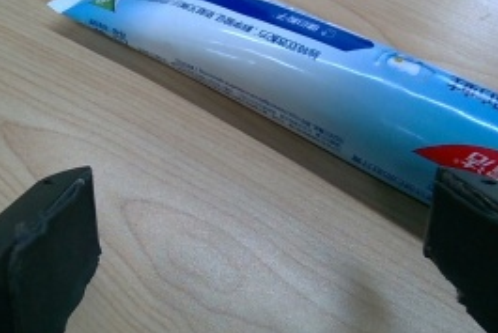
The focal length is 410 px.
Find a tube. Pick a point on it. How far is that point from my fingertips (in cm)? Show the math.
Where the fingertips would meet: at (257, 187), depth ≈ 11.2 cm
Tube: at (326, 79), depth ≈ 12.3 cm
Forward = object depth − fingertip depth = 12.3 − 11.2 = 1.1 cm
Right of the fingertips ≈ 2.2 cm
Down from the fingertips ≈ -3.2 cm
Distance = √(forward² + right² + down²) = √(1.1² + 2.2² + (-3.2)²) = 4.0 cm
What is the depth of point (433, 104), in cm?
11.3
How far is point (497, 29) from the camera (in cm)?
18.1
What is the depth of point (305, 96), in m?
0.13
